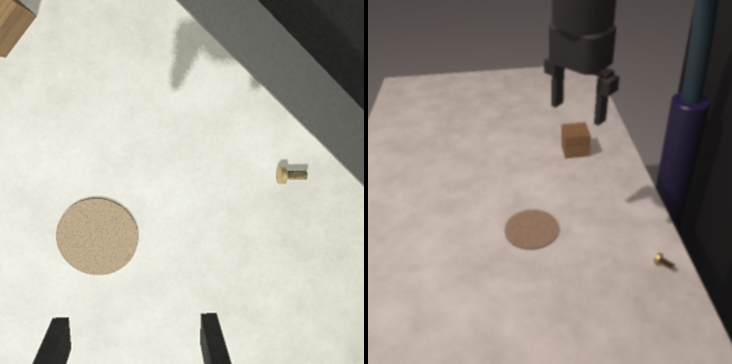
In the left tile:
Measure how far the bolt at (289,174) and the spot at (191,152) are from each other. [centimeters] roughly 10 cm
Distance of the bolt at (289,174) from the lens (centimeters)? roughly 38 cm
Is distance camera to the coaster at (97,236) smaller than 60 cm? yes
